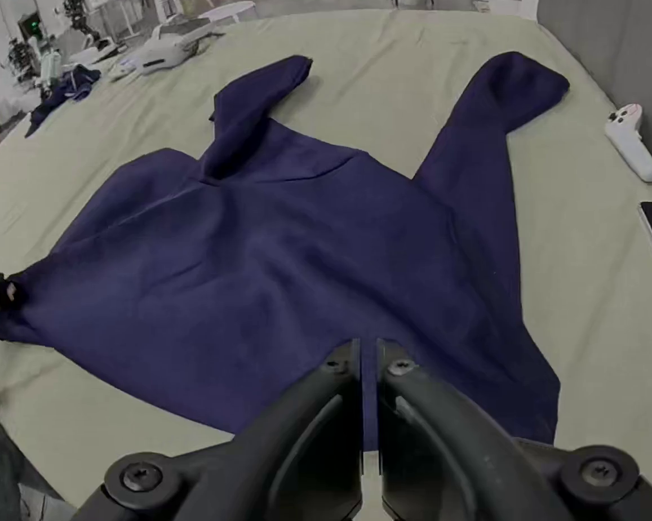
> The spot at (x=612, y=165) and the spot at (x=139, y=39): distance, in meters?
Around 5.029 m.
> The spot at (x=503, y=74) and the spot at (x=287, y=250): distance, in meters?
Around 0.381 m.
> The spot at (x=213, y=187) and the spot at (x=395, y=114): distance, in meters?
Around 0.248 m.
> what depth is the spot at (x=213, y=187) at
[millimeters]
Around 339 mm.
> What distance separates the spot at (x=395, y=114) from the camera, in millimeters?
Around 382 mm.
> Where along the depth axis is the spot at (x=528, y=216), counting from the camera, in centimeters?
Around 26.4 cm.
